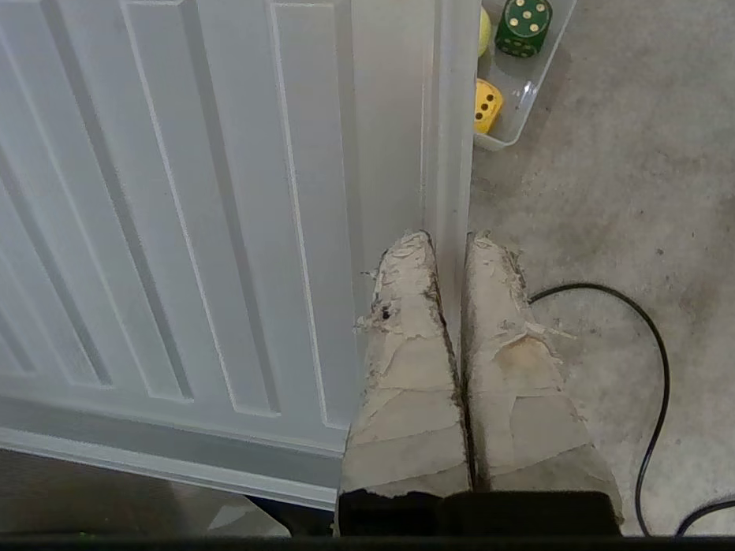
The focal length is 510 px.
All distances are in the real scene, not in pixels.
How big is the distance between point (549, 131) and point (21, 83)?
0.525 m

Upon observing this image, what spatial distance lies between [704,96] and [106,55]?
619 mm

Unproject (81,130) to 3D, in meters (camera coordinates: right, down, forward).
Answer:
(-0.086, -0.044, 0.158)

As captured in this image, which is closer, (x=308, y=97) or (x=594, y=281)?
(x=308, y=97)

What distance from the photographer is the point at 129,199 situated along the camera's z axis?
168 millimetres

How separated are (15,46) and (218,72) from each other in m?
0.060

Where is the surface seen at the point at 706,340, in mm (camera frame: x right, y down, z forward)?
(382, 73, 542)

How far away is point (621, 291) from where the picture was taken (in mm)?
554

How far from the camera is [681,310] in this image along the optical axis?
545mm

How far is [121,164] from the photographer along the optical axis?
16.1 cm

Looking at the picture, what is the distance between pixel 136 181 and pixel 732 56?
0.649 m

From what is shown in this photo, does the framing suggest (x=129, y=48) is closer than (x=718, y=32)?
Yes

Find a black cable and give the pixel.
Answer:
(663, 355)

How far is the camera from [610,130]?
0.557 m

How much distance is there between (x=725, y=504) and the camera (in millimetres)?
536

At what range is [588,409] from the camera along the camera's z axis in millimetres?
560

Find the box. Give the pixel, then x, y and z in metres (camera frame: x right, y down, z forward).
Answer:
(527, 89), at (0.180, -0.209, 0.560)

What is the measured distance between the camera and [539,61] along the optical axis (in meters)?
0.553

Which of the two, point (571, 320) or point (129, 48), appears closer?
point (129, 48)

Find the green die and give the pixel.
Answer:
[524,24]
